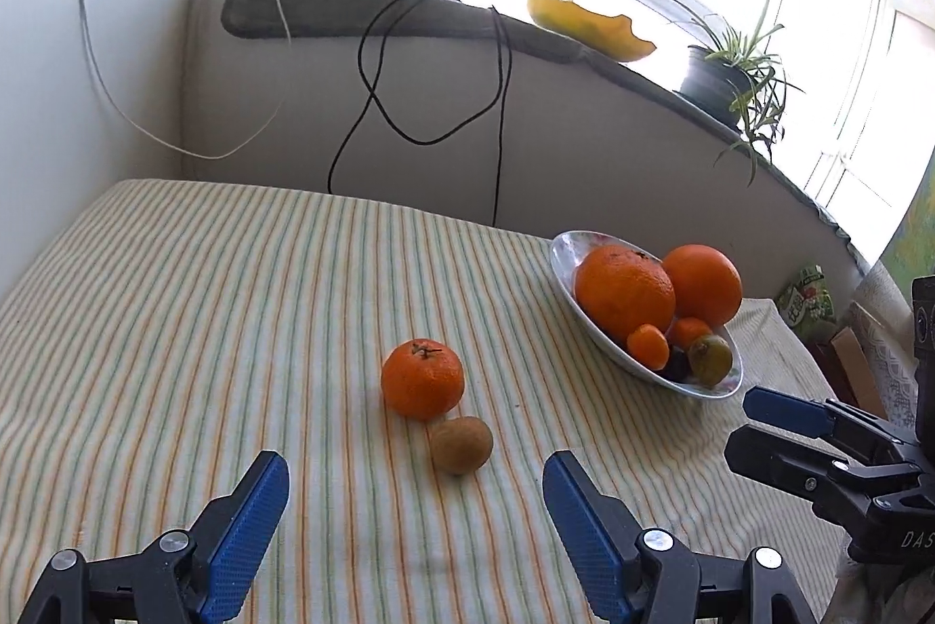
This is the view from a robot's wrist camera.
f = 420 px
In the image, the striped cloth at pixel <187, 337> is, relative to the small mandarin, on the left.
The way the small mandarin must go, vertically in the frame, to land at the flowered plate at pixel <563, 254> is up.
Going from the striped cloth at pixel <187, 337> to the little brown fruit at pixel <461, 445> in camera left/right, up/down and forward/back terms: 135 mm to the right, 45 mm down and 24 mm back.
